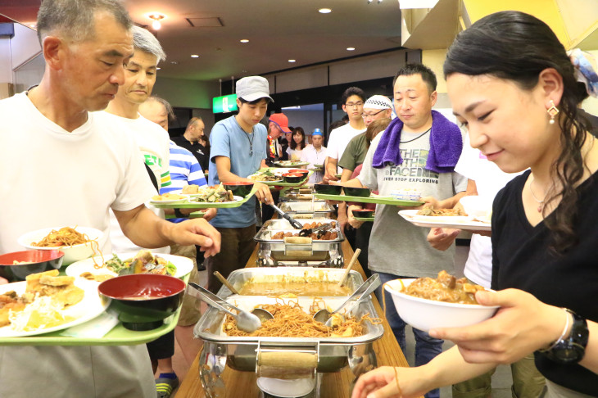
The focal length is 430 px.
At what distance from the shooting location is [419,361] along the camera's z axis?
90.1 inches

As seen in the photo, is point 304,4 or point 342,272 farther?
point 304,4

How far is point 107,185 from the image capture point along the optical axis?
1.50m

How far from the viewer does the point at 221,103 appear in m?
14.2

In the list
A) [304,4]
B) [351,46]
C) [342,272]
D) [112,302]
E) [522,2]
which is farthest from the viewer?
[351,46]

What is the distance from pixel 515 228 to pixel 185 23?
783 cm

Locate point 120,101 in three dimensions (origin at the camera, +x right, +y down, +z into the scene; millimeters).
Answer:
(-913, -497, 2219)

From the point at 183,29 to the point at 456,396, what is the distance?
7776 mm

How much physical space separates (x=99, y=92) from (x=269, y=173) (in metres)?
2.22

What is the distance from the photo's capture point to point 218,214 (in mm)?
3184

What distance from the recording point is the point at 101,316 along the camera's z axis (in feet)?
2.91

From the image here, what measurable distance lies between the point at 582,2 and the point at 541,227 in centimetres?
226

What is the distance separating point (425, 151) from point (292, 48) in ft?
26.5

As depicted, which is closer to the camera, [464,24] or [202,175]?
[202,175]

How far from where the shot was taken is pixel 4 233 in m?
1.32

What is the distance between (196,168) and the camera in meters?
3.36

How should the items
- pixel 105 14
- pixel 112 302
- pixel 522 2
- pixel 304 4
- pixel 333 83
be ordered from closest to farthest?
pixel 112 302 → pixel 105 14 → pixel 522 2 → pixel 304 4 → pixel 333 83

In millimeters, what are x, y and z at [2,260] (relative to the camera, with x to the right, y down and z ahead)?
(-748, 154, 1095)

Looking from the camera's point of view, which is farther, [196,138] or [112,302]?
[196,138]

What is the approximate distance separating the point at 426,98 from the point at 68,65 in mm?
1762

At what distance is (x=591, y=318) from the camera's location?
94 centimetres

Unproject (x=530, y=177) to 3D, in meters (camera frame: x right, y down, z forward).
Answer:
(0.62, -0.06, 1.16)

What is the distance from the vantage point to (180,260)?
1.28 m
